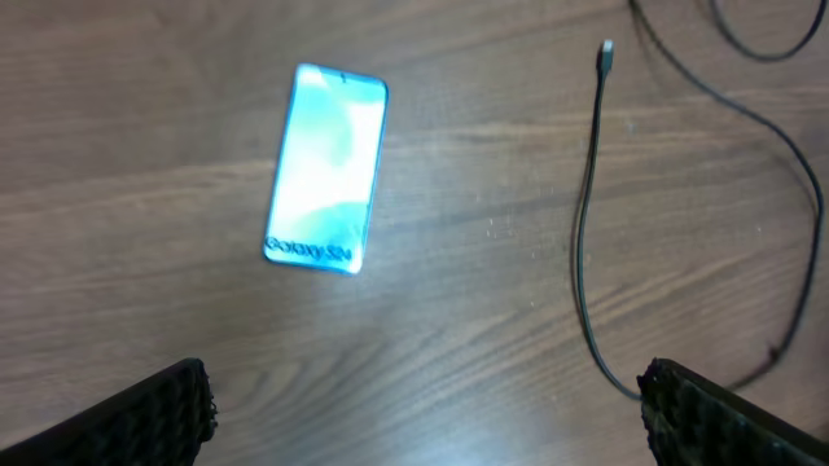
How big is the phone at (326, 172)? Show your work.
True size ≈ 15.6 cm
Edge pixels: (311, 265), (343, 71)
Apparent size = √((343 − 311)² + (265 − 71)²) = 197 px
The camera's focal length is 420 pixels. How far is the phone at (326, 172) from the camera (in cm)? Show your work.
Depth = focal length × true size / apparent size = 420 × 15.6 / 197 = 33.3 cm
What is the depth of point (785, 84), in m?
0.44
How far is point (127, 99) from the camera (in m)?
0.31
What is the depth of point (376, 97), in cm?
34.0
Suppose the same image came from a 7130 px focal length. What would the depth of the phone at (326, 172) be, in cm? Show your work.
Depth = focal length × true size / apparent size = 7130 × 15.6 / 197 = 564.6 cm
